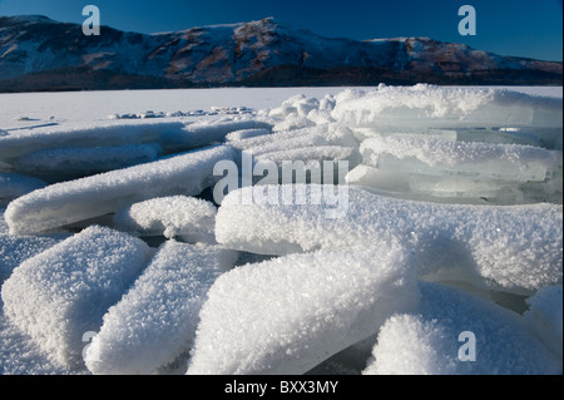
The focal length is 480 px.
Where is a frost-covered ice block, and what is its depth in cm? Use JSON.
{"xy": [406, 222], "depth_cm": 91.4}
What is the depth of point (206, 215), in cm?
119.3
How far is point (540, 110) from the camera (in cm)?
109.4
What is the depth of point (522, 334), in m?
0.766
